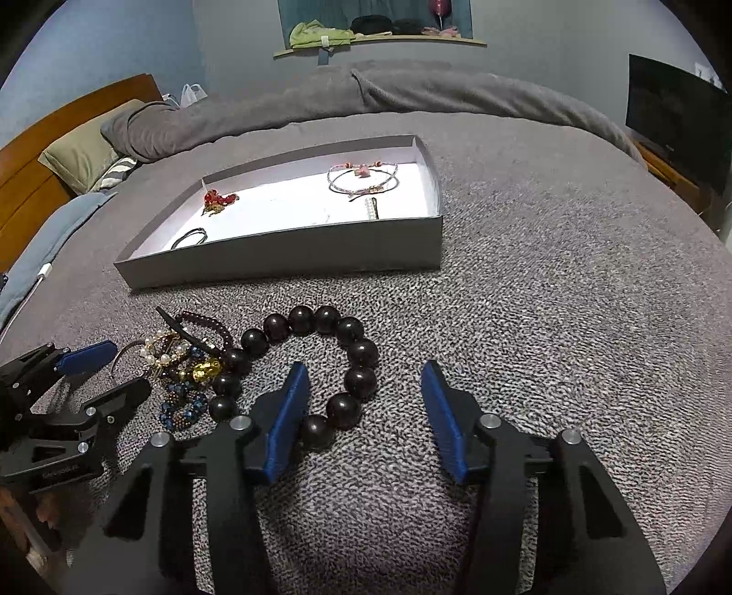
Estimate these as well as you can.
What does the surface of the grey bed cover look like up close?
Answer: Speckled and textured
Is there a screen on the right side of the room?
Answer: Yes, a black one
What's the distance from my viewpoint to the tray at pixel (293, 266)?
Answer: 17.5 centimeters.
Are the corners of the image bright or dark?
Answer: Dark
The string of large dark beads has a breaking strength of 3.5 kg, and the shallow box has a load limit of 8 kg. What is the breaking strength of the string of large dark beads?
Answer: 3.5 kg
